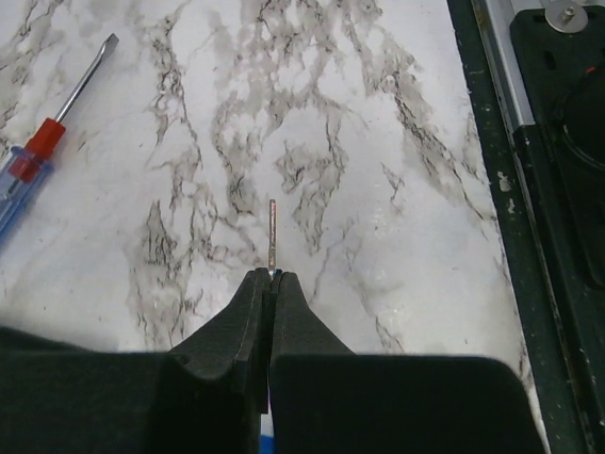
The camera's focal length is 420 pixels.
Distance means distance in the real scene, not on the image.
- Distance between the spot at pixel (244,290) and the spot at pixel (189,134) please
- roughly 0.177 m
- How far is the spot at pixel (74,195) from me, looking through this camera?
- roughly 0.253 m
- in the picture how much farther away the spot at pixel (417,115) is than the spot at pixel (244,290)
- roughly 0.158 m
- Work out how far the spot at pixel (415,101) is from the camera's viewpoint.
- roughly 0.283 m
- Measure the spot at pixel (534,287) to the spot at pixel (415,101), straight line.
- roughly 0.139 m
